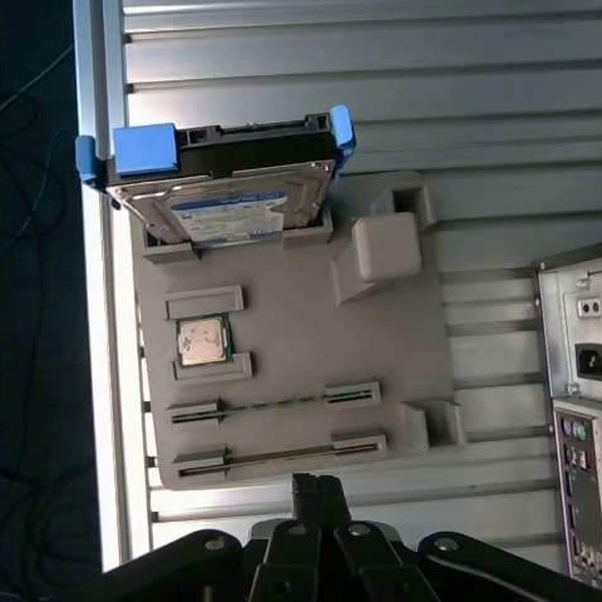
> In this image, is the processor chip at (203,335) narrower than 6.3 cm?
Yes
